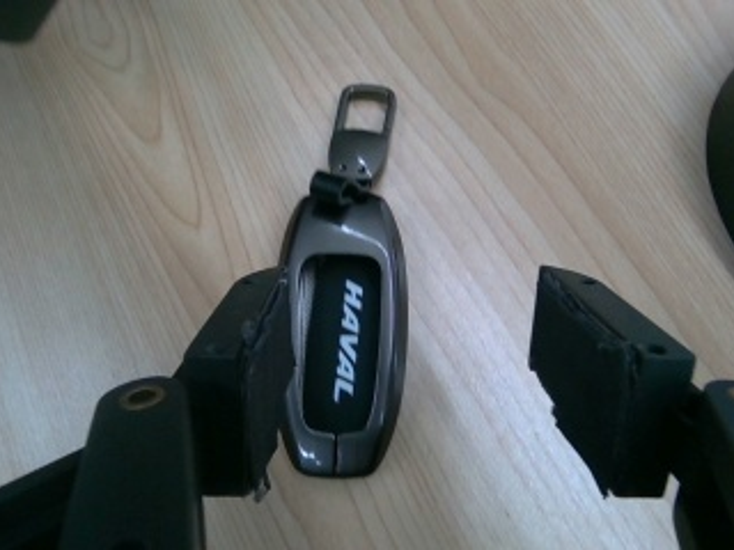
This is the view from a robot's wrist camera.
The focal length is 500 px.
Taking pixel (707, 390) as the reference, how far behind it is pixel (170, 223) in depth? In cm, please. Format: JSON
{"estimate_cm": 11.2}
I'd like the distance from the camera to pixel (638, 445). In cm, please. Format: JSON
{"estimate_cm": 7.2}
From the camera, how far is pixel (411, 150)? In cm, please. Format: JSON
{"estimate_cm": 18.7}
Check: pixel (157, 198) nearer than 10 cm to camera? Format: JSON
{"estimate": false}
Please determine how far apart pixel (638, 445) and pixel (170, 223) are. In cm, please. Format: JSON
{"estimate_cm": 15.9}
